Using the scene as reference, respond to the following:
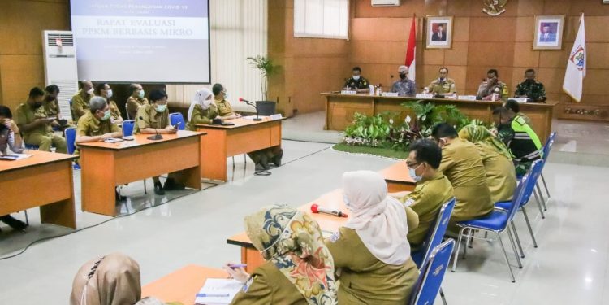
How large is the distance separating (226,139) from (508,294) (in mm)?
3868

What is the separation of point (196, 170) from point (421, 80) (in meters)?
8.06

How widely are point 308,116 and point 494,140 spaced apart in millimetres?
7626

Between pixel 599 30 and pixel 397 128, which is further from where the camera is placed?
pixel 599 30

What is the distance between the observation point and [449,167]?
3.94 metres

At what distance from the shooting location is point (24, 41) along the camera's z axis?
9.36 m

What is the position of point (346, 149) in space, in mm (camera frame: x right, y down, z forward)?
(682, -53, 8844)

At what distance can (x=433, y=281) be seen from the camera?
90.6 inches

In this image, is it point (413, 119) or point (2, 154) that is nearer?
point (2, 154)

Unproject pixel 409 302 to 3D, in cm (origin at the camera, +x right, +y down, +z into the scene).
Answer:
(45, 65, 234)

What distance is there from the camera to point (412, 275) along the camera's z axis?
7.93ft

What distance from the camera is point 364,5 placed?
13.5 meters

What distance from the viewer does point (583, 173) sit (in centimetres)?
757

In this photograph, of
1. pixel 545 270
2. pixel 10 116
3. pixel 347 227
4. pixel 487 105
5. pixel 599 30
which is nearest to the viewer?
pixel 347 227

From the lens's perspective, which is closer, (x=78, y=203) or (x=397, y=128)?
(x=78, y=203)

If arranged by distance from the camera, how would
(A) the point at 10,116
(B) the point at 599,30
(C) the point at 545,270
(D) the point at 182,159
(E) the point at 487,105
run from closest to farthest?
1. (C) the point at 545,270
2. (A) the point at 10,116
3. (D) the point at 182,159
4. (E) the point at 487,105
5. (B) the point at 599,30

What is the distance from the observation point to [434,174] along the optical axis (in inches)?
129

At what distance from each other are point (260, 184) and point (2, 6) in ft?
18.8

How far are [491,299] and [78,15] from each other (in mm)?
8600

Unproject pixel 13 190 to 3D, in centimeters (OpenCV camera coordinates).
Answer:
(-233, 31, 435)

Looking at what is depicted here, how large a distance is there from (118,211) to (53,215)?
631 millimetres

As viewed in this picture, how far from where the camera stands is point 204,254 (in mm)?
4371

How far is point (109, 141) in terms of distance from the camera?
535 cm
